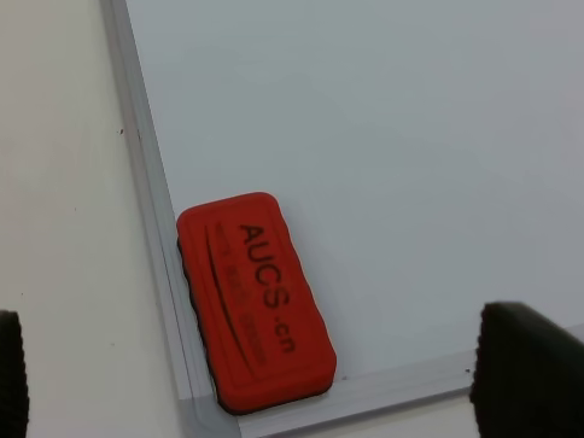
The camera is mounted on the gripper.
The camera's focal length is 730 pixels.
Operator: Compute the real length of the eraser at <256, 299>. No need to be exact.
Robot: 0.11 m
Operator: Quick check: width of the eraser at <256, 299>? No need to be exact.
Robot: 0.06 m
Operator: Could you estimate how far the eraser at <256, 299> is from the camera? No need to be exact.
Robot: 0.36 m
